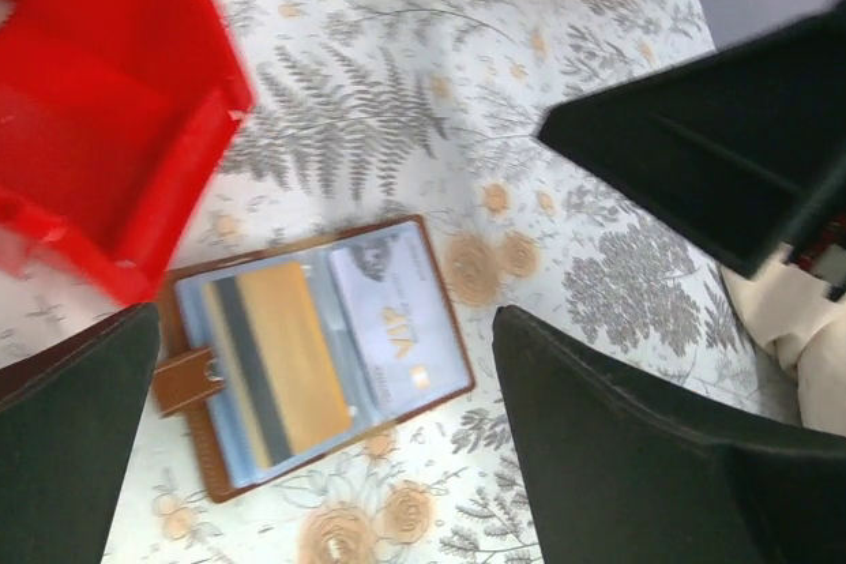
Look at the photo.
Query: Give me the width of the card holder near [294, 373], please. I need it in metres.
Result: 0.100 m
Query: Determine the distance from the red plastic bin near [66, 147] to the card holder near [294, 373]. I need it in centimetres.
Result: 14.5 cm
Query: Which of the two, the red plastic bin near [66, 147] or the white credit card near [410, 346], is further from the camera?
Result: the white credit card
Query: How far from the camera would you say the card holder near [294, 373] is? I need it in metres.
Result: 0.270 m
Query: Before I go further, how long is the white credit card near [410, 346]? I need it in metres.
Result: 0.093 m
